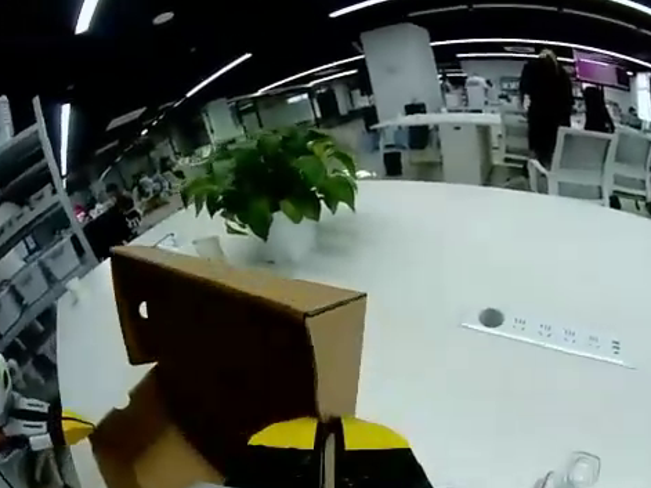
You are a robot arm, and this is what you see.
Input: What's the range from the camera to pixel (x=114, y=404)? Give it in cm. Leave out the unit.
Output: 36.0
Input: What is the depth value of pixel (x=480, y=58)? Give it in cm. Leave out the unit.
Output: 439.4
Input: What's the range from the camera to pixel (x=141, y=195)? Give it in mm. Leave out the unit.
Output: 5237
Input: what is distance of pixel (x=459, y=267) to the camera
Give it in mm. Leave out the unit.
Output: 494
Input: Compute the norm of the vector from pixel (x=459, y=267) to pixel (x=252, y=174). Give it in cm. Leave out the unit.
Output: 41.4
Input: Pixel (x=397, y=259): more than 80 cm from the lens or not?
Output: No
